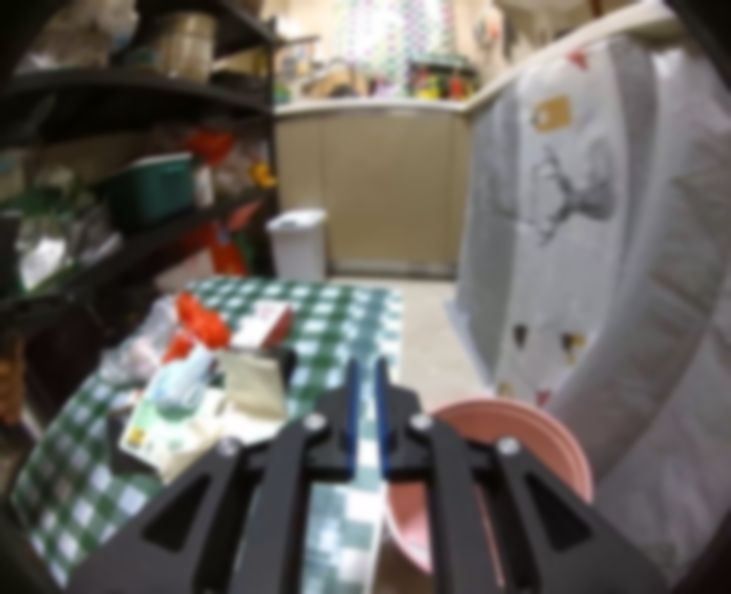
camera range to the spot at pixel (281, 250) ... 103.2 centimeters
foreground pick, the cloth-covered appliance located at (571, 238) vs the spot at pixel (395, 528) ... the spot at pixel (395, 528)
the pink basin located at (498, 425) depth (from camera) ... 33.2 centimeters
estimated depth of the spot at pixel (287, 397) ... 30.6 centimeters
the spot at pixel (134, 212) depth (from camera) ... 44.7 centimeters
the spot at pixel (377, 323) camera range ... 44.5 centimeters
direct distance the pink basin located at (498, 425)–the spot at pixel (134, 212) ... 80.5 centimeters
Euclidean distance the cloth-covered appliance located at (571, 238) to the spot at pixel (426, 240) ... 89.8 centimeters
